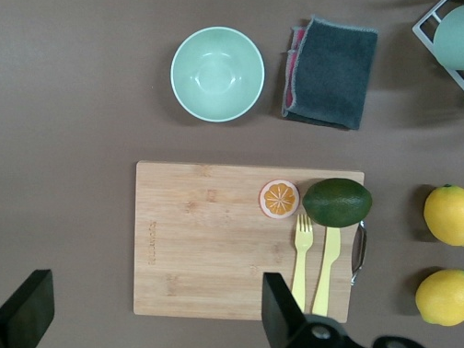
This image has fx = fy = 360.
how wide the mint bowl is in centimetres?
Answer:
12.0
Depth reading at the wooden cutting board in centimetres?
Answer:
52.9
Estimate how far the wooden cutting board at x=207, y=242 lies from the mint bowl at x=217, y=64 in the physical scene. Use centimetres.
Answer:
25.8
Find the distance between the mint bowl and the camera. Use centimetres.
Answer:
49.2
